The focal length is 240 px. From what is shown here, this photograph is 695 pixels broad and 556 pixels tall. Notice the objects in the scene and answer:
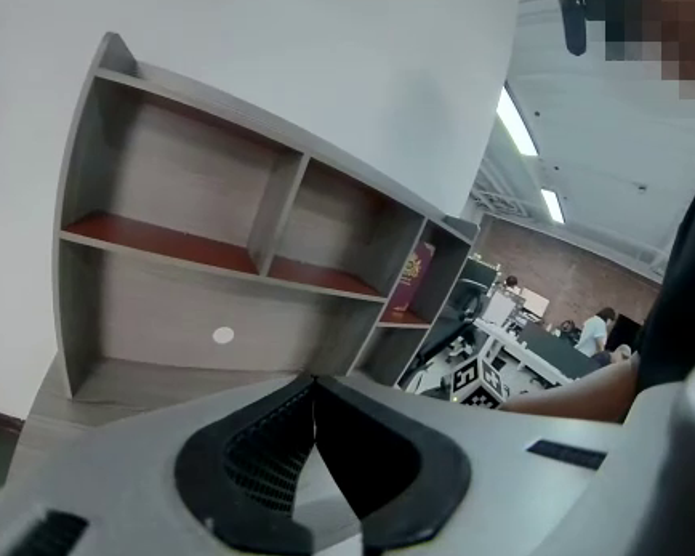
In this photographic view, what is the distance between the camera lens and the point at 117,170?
0.900ft

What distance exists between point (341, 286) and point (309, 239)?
131 mm

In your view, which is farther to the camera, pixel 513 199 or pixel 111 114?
pixel 513 199

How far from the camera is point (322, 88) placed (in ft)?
1.302

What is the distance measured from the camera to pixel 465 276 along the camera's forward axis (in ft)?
9.036

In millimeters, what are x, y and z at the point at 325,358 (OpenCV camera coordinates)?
(-60, 239, 706)

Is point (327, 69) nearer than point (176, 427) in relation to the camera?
No

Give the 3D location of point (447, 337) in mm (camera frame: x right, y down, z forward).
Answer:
(572, 339, 1352)

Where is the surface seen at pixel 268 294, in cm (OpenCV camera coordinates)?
(-18.5, 4.0, 54.7)

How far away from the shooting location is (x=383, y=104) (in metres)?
0.482

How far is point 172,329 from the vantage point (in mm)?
453

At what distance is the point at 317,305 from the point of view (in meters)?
0.645

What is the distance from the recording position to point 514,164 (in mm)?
3011

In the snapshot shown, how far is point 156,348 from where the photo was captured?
0.449 m

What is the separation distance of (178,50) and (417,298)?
2.854ft

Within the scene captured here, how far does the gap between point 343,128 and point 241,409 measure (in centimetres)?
52.8

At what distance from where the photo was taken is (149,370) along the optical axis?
17.17 inches

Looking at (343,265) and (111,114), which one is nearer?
(111,114)

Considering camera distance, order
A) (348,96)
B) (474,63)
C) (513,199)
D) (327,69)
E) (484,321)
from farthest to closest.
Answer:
1. (513,199)
2. (484,321)
3. (474,63)
4. (348,96)
5. (327,69)

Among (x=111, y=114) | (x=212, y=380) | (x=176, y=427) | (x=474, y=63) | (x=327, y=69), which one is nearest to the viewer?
(x=176, y=427)

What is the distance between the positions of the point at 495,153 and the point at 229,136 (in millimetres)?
3812

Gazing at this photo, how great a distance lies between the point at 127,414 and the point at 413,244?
695 mm

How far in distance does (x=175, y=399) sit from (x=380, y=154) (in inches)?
28.67
